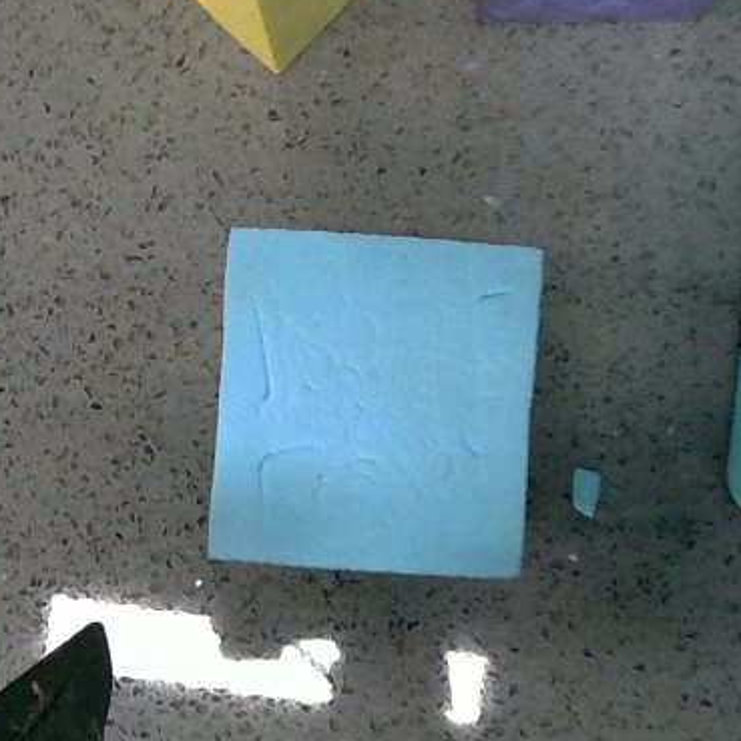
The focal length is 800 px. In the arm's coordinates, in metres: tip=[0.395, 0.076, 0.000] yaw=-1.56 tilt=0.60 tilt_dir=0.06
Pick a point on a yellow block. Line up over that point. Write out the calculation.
Yellow block: at (272, 13)
Going straight down, the gripper lands at: (403, 587)
Gap right in the picture ≈ -0.032 m
Gap up in the picture ≈ 0.128 m
Picture right, in the arm's axes = (cos(yaw), sin(yaw)) = (cos(-1.56), sin(-1.56)) = (0.011, -1.000)
Picture up, in the arm's axes = (-sin(yaw), cos(yaw)) = (1.000, 0.011)
Move = gap right · picture right + gap up · picture up = -0.032 · (0.011, -1.000) + 0.128 · (1.000, 0.011) = (0.128, 0.033) m
New position = tip + move = (0.395, 0.076) + (0.128, 0.033) = (0.523, 0.109) m
Distance to move = √(0.128² + 0.033²) = 0.132 m
Lined up already (within 0.02 m)? 0.132 ≥ 0.02, so no
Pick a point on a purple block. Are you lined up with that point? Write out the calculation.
Purple block: at (501, 5)
Going straight down, the gripper lands at: (403, 587)
Gap right in the picture ≈ 0.022 m
Gap up in the picture ≈ 0.141 m
Picture right, in the arm's axes = (cos(yaw), sin(yaw)) = (cos(-1.56), sin(-1.56)) = (0.011, -1.000)
Picture up, in the arm's axes = (-sin(yaw), cos(yaw)) = (1.000, 0.011)
Move = gap right · picture right + gap up · picture up = 0.022 · (0.011, -1.000) + 0.141 · (1.000, 0.011) = (0.141, -0.020) m
New position = tip + move = (0.395, 0.076) + (0.141, -0.020) = (0.536, 0.056) m
Distance to move = √(0.141² + (-0.020)²) = 0.142 m
Lined up (within 0.02 m)? 0.142 ≥ 0.02, so no
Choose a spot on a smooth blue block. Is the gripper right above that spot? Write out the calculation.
Smooth blue block: at (380, 354)
Going straight down, the gripper lands at: (403, 587)
Gap right in the picture ≈ -0.006 m
Gap up in the picture ≈ 0.045 m
Picture right, in the arm's axes = (cos(yaw), sin(yaw)) = (cos(-1.56), sin(-1.56)) = (0.011, -1.000)
Picture up, in the arm's axes = (-sin(yaw), cos(yaw)) = (1.000, 0.011)
Move = gap right · picture right + gap up · picture up = -0.006 · (0.011, -1.000) + 0.045 · (1.000, 0.011) = (0.045, 0.006) m
New position = tip + move = (0.395, 0.076) + (0.045, 0.006) = (0.440, 0.082) m
Distance to move = √(0.045² + 0.006²) = 0.045 m
Lined up (within 0.02 m)? 0.045 ≥ 0.02, so no
